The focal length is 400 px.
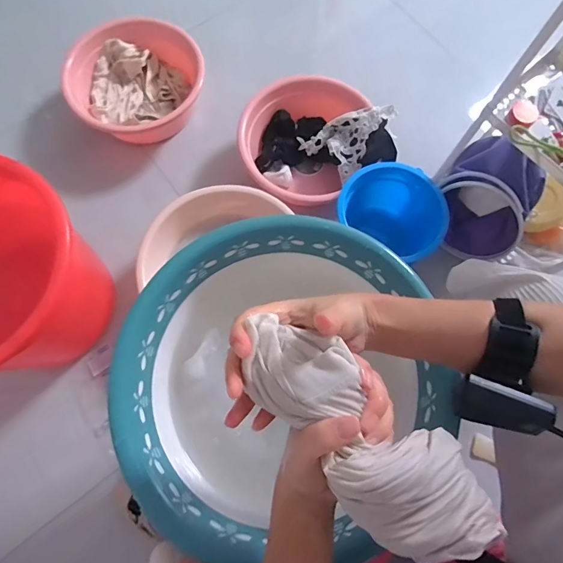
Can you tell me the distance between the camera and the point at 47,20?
4.624 feet

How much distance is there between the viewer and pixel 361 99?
0.861 metres

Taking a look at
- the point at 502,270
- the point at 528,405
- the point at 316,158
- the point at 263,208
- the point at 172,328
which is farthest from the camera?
the point at 316,158

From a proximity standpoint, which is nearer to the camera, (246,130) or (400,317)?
(400,317)

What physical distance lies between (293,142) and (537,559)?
794mm

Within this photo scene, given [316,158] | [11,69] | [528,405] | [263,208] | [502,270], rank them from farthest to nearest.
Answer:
[11,69] → [316,158] → [263,208] → [502,270] → [528,405]

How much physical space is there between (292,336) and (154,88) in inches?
34.38

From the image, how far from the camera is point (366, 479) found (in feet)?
0.851

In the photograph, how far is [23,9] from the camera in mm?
1355

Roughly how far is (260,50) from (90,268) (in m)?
1.394

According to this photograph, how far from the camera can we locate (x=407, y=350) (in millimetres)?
350

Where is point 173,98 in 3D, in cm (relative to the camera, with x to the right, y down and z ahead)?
(-25.7, -43.5, 94.1)

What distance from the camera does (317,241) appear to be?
494 mm

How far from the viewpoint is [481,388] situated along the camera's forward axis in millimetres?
318

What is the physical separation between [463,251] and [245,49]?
4.592ft

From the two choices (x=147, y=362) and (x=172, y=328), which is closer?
(x=147, y=362)

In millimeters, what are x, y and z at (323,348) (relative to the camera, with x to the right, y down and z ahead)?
(30, 49, 290)

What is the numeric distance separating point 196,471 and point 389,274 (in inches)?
12.82

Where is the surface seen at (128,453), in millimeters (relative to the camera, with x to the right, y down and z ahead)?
(-154, 173, 407)

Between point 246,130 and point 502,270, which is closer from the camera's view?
point 502,270

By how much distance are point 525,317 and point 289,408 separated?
208 millimetres

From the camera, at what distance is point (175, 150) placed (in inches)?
37.44

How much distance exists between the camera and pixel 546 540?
0.412 metres
